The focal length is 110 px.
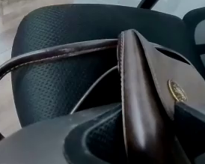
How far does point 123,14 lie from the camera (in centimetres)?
13.7

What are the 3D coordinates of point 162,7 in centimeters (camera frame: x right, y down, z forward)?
(24.2, -31.6, 36.3)

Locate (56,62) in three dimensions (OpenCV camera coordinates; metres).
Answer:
(-0.049, -0.018, 0.126)

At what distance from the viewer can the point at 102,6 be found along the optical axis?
0.132 m

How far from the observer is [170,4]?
34.5 cm

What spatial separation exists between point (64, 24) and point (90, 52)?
1.83 inches

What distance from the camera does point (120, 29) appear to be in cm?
13.5

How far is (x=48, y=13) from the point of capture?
108 mm

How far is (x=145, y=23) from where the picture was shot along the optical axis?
155mm

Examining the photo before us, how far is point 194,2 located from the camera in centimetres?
28.8

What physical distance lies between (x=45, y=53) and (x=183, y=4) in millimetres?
556

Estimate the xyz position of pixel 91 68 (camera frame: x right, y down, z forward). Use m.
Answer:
(-0.012, -0.014, 0.127)

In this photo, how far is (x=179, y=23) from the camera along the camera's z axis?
0.750 feet

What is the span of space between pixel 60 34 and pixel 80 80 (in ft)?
0.184

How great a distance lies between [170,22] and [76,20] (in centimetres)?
20.4

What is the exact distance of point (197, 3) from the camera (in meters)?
0.282
